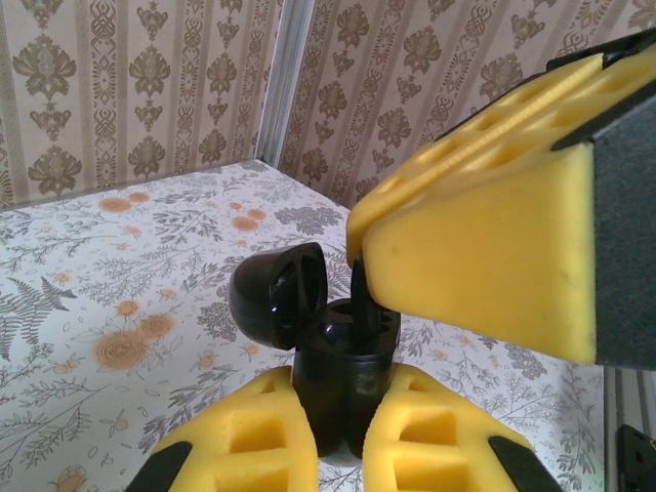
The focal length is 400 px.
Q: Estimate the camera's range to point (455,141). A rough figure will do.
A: ~9 cm.
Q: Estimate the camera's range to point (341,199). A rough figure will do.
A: ~84 cm.
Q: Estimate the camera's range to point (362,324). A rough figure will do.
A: ~8 cm.
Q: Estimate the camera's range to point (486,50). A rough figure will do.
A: ~61 cm.
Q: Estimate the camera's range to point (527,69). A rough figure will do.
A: ~59 cm.
